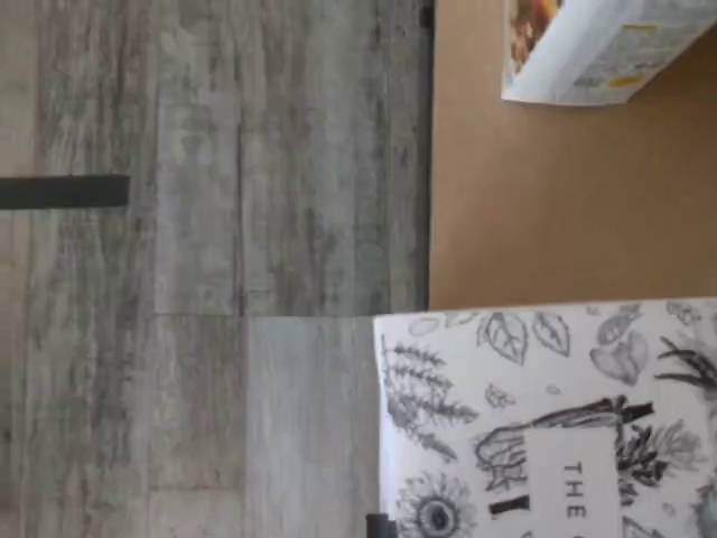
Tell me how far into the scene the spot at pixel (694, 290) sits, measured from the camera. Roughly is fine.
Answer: I'd estimate 31 cm.
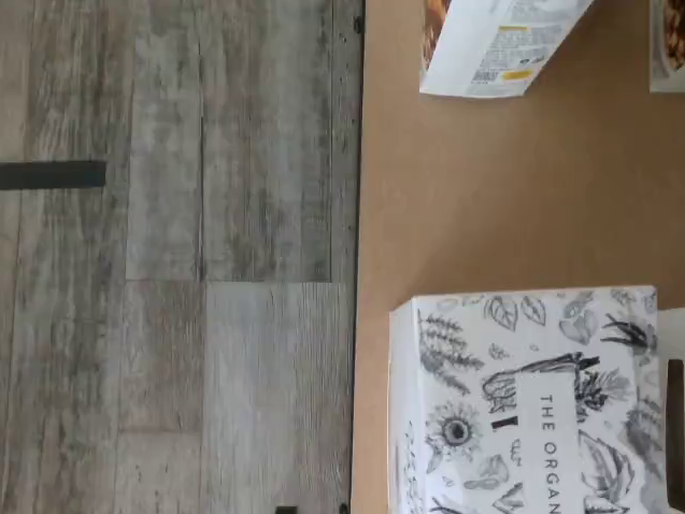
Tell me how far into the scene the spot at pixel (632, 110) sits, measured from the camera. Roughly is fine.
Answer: I'd estimate 36 cm.
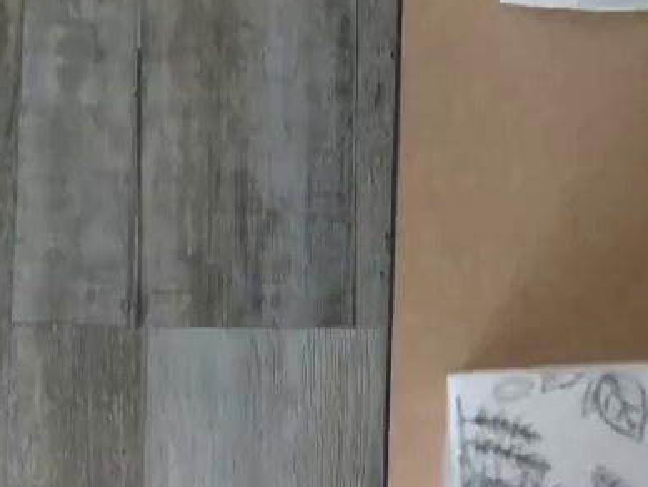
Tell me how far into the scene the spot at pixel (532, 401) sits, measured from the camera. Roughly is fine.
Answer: I'd estimate 14 cm.
